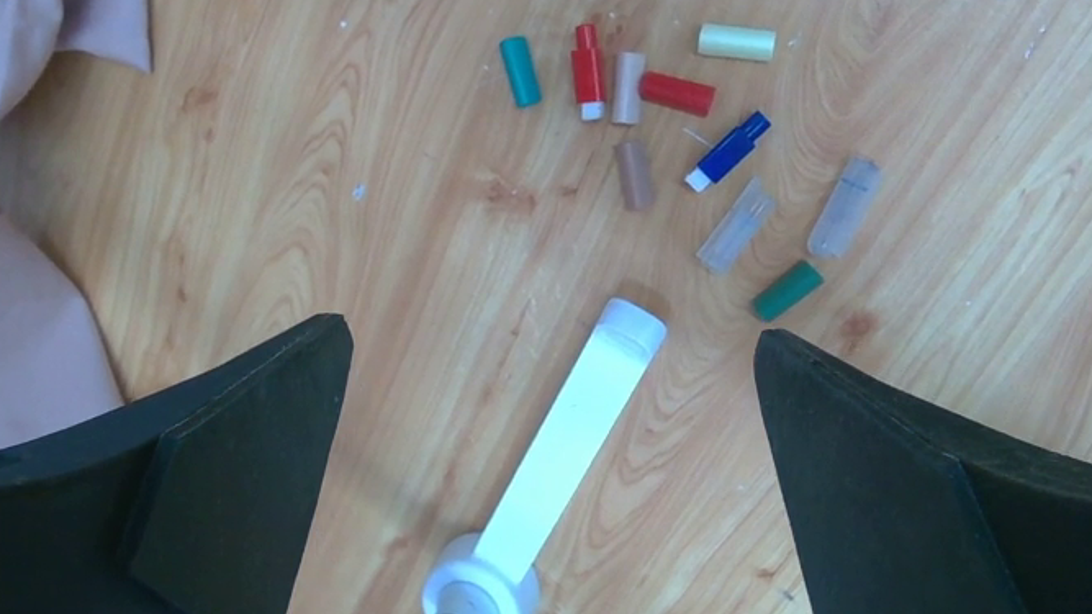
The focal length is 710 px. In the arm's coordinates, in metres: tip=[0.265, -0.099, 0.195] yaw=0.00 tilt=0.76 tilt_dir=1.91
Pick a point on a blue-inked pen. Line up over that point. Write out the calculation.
Blue-inked pen: at (734, 149)
Where the gripper would land: (674, 227)
Gap right in the picture: about 0.025 m
Gap up in the picture: about 0.035 m
Picture right, in the arm's axes = (cos(yaw), sin(yaw)) = (cos(0.00), sin(0.00)) = (1.000, 0.000)
Picture up, in the arm's axes = (-sin(yaw), cos(yaw)) = (0.000, 1.000)
Move = gap right * picture right + gap up * picture up = 0.025 * (1.000, 0.000) + 0.035 * (0.000, 1.000) = (0.025, 0.035) m
Target = tip + move = (0.265, -0.099) + (0.025, 0.035) = (0.290, -0.064) m
Length of the move = sqrt(0.025^2 + 0.035^2) = 0.043 m
Lined up before moving (within 0.02 m)? 0.043 >= 0.02, so no
